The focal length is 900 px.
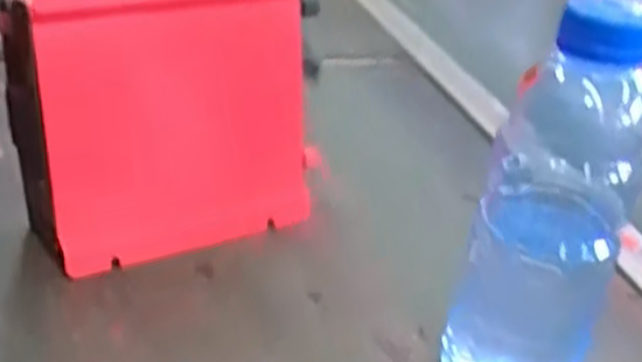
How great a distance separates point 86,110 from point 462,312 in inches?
12.26

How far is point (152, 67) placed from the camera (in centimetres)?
59.9

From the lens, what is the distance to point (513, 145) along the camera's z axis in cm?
43.4

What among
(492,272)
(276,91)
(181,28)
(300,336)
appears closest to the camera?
(492,272)

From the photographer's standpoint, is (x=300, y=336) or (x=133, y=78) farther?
(x=133, y=78)

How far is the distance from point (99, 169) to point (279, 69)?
0.174 meters

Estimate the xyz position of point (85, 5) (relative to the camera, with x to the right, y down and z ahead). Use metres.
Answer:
(-0.124, -0.093, 0.474)

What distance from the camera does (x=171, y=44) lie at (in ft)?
1.885

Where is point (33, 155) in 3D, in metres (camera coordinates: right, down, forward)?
(-0.179, -0.016, 0.558)

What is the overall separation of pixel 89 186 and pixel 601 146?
1.564ft

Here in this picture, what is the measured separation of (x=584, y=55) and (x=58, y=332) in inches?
12.33

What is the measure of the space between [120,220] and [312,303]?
0.344 meters

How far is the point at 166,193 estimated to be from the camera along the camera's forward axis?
81.2 centimetres

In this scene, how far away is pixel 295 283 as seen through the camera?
53.9 centimetres

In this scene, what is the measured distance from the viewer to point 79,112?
0.626 metres

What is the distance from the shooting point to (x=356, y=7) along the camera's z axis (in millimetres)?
1087

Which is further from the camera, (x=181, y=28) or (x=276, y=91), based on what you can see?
(x=276, y=91)

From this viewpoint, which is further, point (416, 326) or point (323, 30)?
point (323, 30)

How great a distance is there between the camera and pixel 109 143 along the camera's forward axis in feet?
2.288

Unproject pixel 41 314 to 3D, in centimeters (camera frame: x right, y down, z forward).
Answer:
(-15.8, 7.6, 50.4)

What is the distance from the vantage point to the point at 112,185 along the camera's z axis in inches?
30.06

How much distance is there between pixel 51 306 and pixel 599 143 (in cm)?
31.0

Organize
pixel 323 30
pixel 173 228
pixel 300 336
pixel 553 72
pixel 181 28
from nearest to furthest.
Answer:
1. pixel 553 72
2. pixel 300 336
3. pixel 181 28
4. pixel 173 228
5. pixel 323 30
